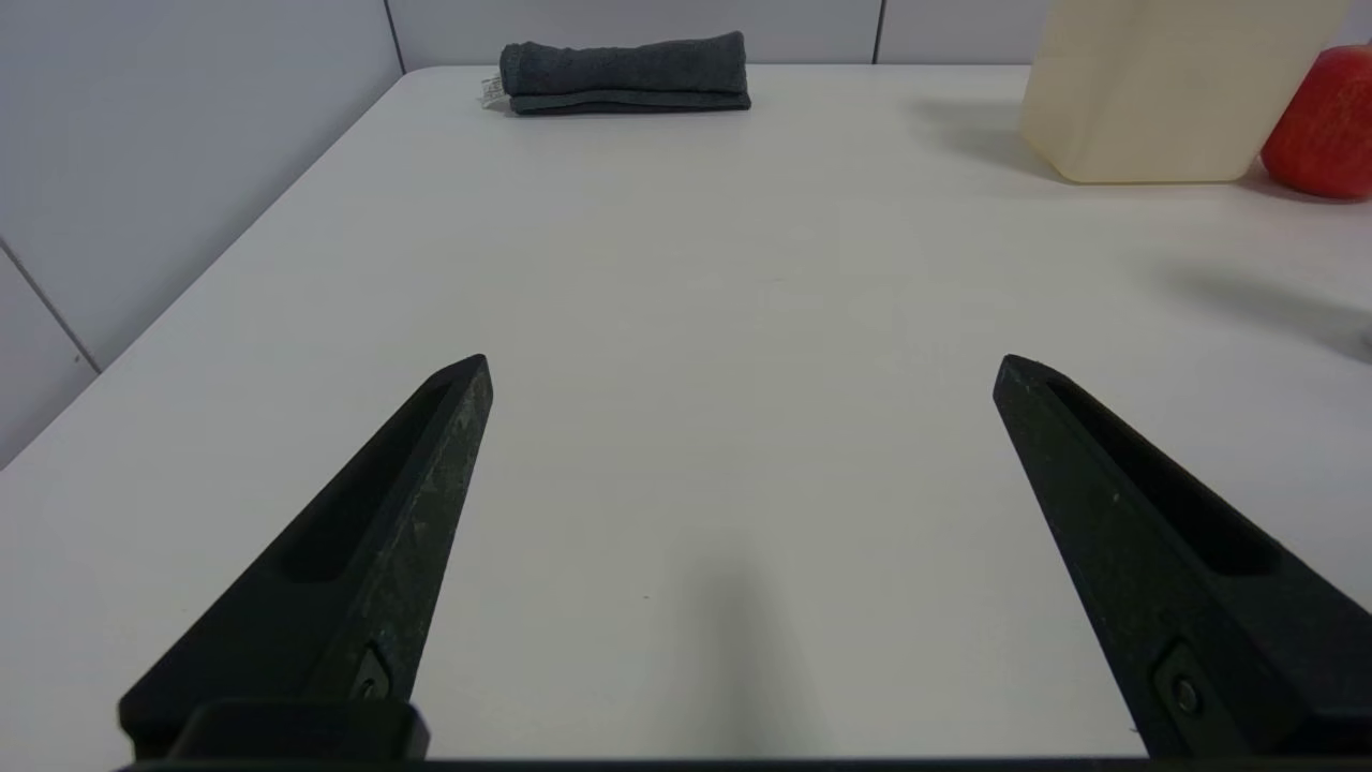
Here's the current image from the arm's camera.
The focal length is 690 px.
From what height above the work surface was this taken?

Approx. 0.173 m.

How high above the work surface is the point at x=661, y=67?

Approx. 0.026 m.

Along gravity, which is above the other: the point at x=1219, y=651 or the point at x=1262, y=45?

The point at x=1219, y=651.

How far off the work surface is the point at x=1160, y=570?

Approx. 0.104 m.

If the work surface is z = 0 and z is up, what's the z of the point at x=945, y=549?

Approx. 0.000 m.

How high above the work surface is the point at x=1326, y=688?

Approx. 0.111 m.

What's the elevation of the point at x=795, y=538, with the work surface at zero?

Approx. 0.000 m.

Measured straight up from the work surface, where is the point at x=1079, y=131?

Approx. 0.028 m.

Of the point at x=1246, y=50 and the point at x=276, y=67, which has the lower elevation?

The point at x=276, y=67.

